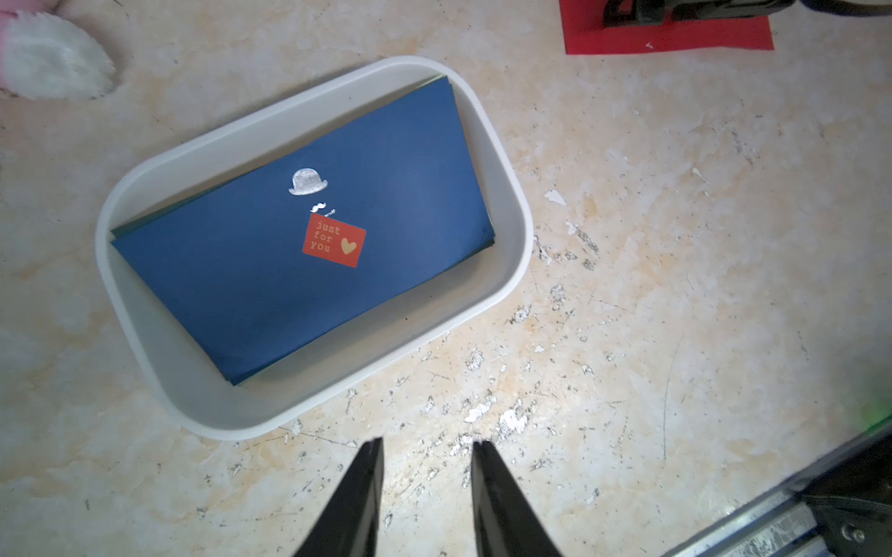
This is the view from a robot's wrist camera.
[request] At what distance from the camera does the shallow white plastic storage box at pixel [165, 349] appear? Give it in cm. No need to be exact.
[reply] 18
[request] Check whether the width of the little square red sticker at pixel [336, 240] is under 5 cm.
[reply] Yes.
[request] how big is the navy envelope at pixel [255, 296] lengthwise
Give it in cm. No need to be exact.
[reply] 21
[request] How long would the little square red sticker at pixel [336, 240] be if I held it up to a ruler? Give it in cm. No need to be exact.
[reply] 4
